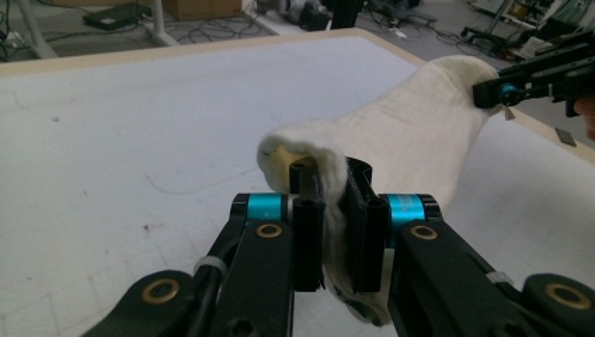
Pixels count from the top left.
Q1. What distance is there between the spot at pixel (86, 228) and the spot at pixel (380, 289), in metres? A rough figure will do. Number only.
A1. 0.20

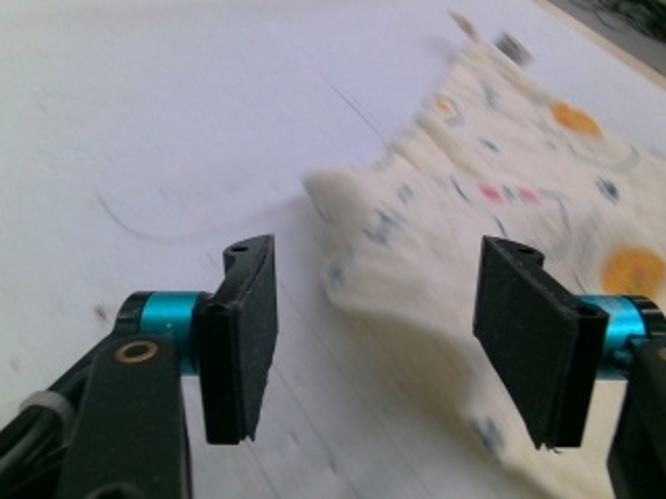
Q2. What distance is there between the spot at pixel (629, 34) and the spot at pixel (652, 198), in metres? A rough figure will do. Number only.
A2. 3.22

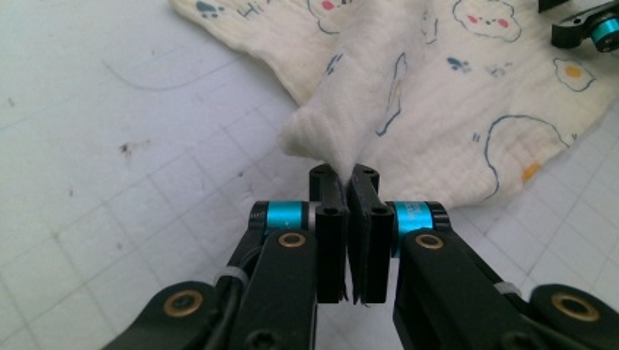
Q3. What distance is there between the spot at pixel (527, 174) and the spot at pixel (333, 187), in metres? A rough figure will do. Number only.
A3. 0.13

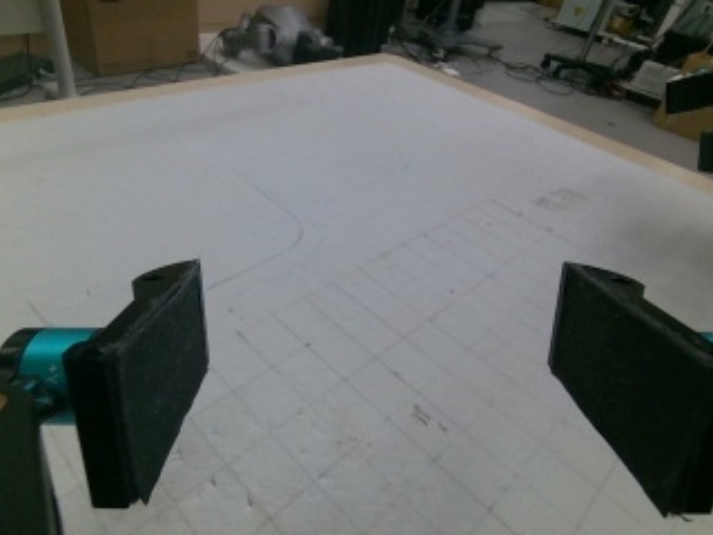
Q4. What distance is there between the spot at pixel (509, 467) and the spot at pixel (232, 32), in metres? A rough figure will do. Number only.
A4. 2.73

